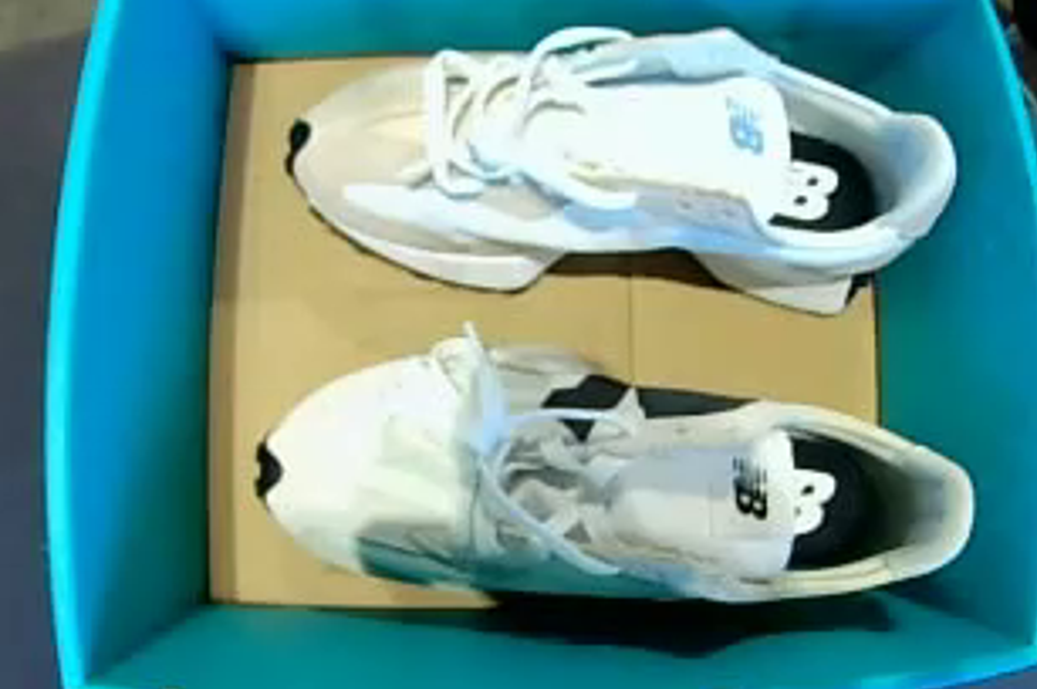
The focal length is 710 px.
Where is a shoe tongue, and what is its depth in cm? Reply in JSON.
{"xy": [721, 504], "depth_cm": 23.7}
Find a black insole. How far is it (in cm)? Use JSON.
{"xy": [849, 167], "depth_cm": 28.7}
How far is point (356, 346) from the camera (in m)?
0.336
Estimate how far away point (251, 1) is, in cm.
27.4
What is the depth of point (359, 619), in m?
0.313
